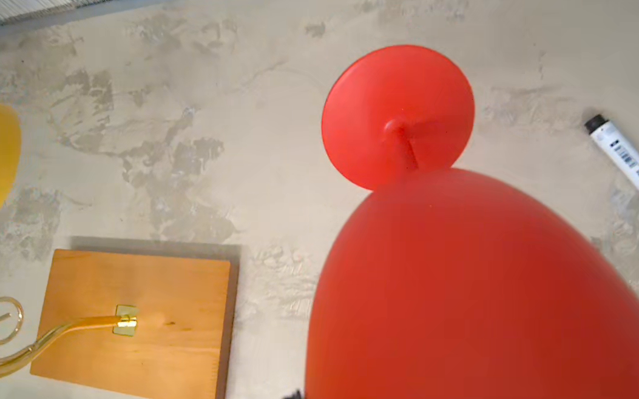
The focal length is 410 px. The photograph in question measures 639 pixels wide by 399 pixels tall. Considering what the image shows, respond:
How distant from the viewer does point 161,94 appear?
46.5 cm

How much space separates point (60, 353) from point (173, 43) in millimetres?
339

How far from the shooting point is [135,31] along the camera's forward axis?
0.497 metres

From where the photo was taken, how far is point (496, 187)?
99mm

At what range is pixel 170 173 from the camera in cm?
43.8

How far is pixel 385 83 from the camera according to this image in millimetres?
189

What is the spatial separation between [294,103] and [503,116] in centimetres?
19.5

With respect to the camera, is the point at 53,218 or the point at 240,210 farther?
the point at 53,218

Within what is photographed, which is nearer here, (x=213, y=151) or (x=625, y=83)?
(x=625, y=83)

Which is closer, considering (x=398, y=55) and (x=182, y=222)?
(x=398, y=55)

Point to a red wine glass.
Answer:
(483, 337)

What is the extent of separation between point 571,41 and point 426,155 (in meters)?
0.254

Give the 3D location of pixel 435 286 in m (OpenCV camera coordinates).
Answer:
(0.020, 0.014, 0.073)

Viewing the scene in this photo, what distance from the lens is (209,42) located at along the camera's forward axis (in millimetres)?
463

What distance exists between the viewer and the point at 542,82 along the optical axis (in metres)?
0.361

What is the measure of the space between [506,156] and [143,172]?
0.367m

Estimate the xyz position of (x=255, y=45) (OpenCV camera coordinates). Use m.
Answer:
(-0.072, -0.159, 0.446)

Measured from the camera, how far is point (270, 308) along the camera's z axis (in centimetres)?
37.8
